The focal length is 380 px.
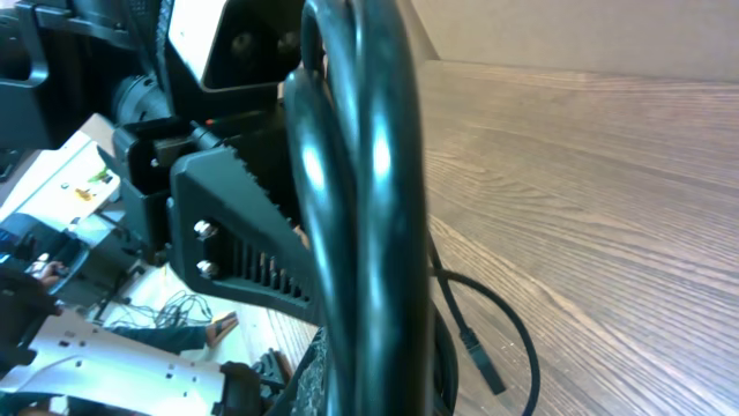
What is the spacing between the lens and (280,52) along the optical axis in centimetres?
14.2

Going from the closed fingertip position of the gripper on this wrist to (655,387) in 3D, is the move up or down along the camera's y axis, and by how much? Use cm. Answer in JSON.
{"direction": "down", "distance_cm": 13.8}

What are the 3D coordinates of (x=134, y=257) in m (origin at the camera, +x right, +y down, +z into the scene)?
(-2.215, 0.489, 3.557)

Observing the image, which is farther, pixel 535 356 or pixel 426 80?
pixel 426 80

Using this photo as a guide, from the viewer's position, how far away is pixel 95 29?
170mm

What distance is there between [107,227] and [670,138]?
399.6cm

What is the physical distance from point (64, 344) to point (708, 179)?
28.01 inches

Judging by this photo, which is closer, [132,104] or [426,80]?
[132,104]

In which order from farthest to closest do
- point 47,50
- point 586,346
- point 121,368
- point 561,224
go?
point 561,224 → point 586,346 → point 121,368 → point 47,50

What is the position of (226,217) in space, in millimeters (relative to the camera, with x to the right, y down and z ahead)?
(-48, 4, 130)

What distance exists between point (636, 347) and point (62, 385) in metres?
0.560

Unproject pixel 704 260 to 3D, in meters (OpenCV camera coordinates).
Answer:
(0.359, 0.058, 0.394)

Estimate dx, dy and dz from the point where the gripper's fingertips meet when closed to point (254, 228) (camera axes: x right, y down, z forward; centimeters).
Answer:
(-3.8, -2.7, 3.3)

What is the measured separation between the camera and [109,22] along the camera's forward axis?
0.167m

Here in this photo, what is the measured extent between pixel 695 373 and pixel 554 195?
0.267m

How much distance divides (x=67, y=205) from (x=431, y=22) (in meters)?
3.525

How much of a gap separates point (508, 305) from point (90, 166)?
3706 mm

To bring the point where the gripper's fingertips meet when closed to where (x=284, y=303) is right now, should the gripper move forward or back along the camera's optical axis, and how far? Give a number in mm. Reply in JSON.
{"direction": "forward", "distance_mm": 44}

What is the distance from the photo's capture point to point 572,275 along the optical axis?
0.462 meters

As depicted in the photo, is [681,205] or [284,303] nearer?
[284,303]

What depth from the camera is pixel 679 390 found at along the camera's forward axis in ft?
1.126

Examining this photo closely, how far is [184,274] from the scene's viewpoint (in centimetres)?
15.3

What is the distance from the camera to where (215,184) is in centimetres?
12.8

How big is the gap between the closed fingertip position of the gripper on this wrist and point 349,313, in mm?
39

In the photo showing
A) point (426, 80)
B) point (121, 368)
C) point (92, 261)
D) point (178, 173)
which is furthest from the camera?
point (92, 261)

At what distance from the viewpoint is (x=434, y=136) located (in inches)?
32.02

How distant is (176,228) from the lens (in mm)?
145
